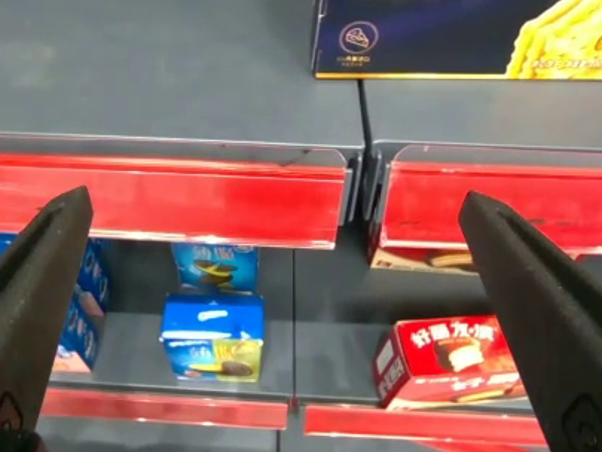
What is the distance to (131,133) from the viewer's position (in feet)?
0.677

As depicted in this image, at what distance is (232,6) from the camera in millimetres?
266

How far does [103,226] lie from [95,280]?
36.0cm

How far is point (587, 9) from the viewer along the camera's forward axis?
0.702 feet

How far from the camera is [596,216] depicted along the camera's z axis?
22.6 centimetres

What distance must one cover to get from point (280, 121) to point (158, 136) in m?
0.055

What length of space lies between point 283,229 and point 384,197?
4.7cm

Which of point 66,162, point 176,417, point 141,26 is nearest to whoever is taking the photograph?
point 66,162

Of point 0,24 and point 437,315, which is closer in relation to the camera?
point 0,24

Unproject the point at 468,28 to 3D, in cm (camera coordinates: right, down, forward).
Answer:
(7.2, -8.6, 21.8)

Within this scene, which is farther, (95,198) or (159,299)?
(159,299)

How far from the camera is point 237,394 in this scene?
21.76 inches

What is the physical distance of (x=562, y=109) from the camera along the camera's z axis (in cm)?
23.2

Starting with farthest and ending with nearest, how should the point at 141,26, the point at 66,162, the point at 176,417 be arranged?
the point at 176,417, the point at 141,26, the point at 66,162

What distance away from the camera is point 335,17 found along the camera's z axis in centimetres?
20.9

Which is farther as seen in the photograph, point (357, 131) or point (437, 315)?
point (437, 315)

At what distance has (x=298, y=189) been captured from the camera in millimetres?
212

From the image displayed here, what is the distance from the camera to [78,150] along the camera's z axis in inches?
8.03

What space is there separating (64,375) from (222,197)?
0.444 meters

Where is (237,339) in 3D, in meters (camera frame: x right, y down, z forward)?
(-0.061, 0.108, 0.455)

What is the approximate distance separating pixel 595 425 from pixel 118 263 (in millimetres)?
600

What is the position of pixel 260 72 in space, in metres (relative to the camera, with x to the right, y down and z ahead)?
(-0.020, -0.075, 0.236)

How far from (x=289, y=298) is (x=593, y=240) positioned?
42.0cm
